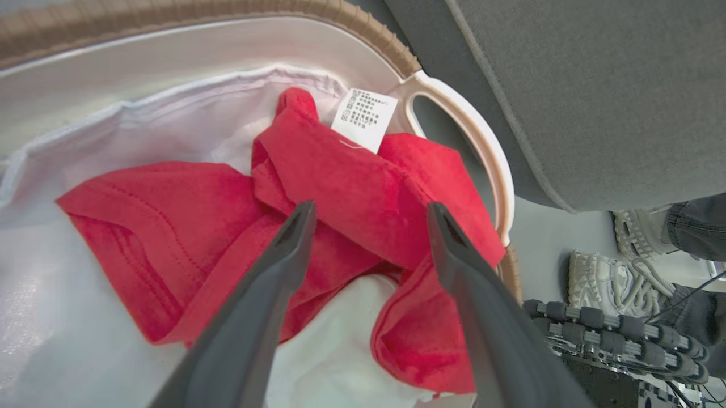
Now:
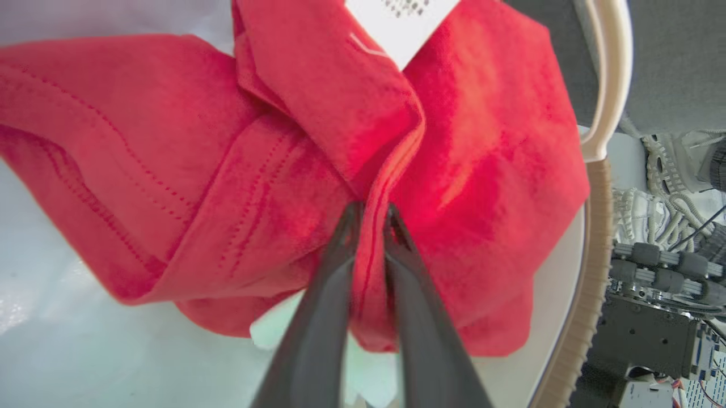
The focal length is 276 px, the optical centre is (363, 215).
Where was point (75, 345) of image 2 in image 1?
[95, 379]
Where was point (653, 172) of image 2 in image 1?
[620, 235]
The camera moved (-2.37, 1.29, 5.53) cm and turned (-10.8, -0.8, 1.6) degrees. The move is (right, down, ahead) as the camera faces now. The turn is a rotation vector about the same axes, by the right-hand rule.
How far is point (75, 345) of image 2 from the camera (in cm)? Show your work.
Same point in image 1: (95, 379)
Lens distortion: too large to triangulate
Estimated depth ≈ 11.9 cm
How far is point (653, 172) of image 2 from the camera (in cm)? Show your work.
Same point in image 1: (620, 235)
Lens distortion: too large to triangulate
Estimated depth ≈ 73.2 cm
